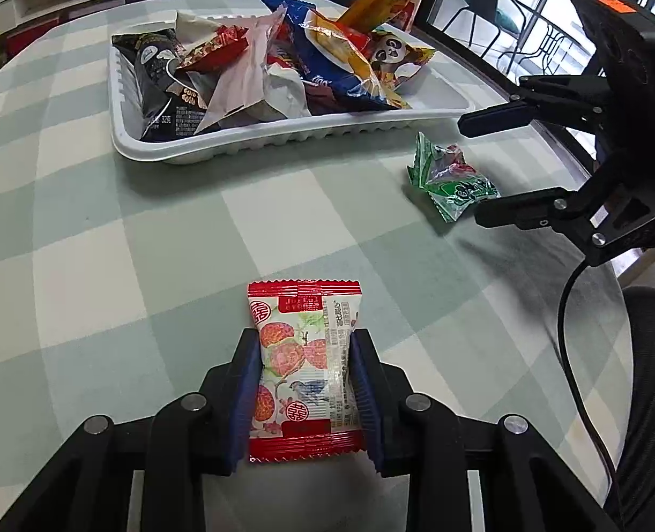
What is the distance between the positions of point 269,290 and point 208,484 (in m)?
0.083

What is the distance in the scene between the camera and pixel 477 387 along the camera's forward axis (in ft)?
0.484

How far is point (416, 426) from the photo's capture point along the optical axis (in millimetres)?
73

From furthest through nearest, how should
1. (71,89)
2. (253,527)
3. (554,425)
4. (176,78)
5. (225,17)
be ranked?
1. (225,17)
2. (71,89)
3. (176,78)
4. (554,425)
5. (253,527)

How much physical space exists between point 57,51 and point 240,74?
0.297 metres

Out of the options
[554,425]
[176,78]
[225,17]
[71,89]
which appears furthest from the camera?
[225,17]

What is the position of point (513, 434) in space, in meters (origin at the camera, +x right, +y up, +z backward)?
(0.046, -0.042, -0.064)

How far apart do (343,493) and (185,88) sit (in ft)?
0.755

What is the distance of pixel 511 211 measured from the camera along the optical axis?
16.2 cm

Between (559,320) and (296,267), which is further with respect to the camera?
(559,320)

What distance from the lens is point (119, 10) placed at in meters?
0.284

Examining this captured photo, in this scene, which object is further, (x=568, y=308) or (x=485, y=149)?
(x=485, y=149)

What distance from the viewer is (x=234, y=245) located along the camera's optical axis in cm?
15.8

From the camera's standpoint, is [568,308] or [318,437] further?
[568,308]

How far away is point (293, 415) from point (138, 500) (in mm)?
74

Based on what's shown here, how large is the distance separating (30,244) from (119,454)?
14.0cm

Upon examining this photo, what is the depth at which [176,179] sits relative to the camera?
0.561ft

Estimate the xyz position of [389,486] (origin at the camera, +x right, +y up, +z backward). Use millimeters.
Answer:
(27, -92, -115)

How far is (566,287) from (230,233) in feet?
0.788

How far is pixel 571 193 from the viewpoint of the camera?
135mm

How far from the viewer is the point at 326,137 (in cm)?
22.2

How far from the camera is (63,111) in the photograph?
17.8 cm

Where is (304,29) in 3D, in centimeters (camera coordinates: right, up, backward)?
(-1.4, 17.5, -19.9)
